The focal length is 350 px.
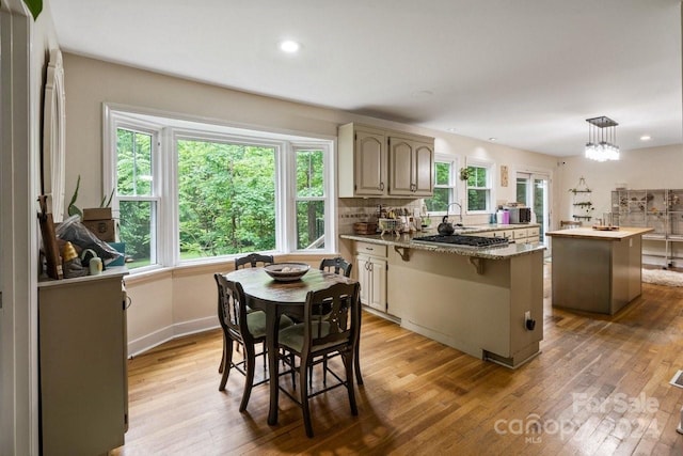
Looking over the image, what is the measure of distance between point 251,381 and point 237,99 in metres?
2.64

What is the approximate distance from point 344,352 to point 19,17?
227 centimetres

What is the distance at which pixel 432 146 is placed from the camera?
16.0 feet

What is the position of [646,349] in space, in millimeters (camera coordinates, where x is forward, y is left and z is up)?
(3049, -2653, -1059)

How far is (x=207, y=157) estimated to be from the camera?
367cm

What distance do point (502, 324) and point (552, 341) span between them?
957 mm

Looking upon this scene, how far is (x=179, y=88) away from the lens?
10.4 feet

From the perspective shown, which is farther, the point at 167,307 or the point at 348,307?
the point at 167,307

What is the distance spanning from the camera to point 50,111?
6.08ft

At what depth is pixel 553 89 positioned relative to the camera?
3475 millimetres

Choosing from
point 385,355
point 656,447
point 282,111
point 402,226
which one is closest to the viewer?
point 656,447

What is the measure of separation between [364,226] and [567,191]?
6.42 metres

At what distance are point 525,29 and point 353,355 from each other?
2.43m

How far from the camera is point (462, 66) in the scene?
9.59 ft

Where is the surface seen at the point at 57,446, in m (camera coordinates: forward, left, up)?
(1.63, 1.32, -1.02)

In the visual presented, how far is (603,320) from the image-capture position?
3.80m

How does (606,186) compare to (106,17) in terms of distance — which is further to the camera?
(606,186)

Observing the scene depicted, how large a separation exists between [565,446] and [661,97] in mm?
3897

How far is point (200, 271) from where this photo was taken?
3521 mm

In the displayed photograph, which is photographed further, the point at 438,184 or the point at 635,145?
the point at 635,145

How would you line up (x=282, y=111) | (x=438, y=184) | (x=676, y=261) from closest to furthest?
(x=282, y=111), (x=438, y=184), (x=676, y=261)

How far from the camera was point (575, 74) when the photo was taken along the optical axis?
3070 millimetres

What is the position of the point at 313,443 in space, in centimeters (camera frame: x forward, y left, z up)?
(189, 15, -116)
